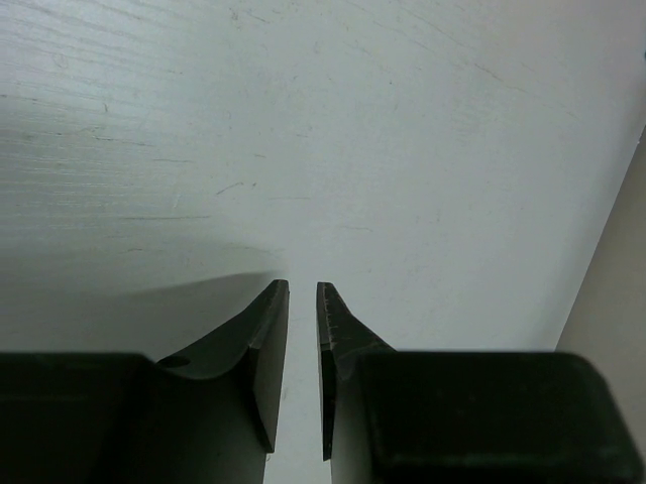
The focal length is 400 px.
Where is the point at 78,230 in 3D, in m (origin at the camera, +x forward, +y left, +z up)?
(0.111, 0.067, 0.004)

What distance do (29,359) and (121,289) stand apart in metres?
0.098

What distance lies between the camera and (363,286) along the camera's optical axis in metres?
0.218

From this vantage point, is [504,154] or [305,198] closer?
[305,198]

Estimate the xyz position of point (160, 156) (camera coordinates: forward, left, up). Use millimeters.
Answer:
(120, 47, 27)

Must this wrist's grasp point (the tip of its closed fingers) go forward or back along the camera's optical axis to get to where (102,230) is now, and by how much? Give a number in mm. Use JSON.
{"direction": "back", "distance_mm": 34}

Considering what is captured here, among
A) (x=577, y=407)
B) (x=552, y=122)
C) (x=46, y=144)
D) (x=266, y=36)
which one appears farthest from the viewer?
(x=552, y=122)

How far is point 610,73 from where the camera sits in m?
0.377

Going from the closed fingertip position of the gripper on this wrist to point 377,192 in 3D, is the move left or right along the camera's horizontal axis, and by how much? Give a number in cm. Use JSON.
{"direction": "right", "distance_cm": 3.6}

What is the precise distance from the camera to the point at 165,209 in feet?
0.416

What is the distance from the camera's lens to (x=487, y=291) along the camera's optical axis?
0.352 meters

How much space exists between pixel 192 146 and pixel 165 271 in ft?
0.141

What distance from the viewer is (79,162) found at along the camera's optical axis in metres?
0.106

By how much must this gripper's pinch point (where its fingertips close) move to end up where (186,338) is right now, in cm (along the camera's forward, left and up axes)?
(0.0, 4.4, -1.8)

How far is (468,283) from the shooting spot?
12.51 inches

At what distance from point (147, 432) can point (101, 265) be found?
0.313 ft

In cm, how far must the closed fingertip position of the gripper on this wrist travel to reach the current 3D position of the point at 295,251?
2.8

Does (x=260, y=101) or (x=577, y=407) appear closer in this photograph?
(x=577, y=407)

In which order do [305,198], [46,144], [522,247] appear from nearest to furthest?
[46,144], [305,198], [522,247]

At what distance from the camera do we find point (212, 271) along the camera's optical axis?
0.483 ft

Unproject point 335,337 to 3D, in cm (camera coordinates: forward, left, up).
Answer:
(9.1, -0.5, -2.1)

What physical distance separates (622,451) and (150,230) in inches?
4.87

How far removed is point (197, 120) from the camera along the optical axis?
0.406ft

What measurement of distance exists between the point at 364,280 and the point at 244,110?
0.117 m

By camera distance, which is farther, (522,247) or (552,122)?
(522,247)

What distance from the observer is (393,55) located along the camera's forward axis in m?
0.172

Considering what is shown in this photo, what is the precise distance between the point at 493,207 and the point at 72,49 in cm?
28.1
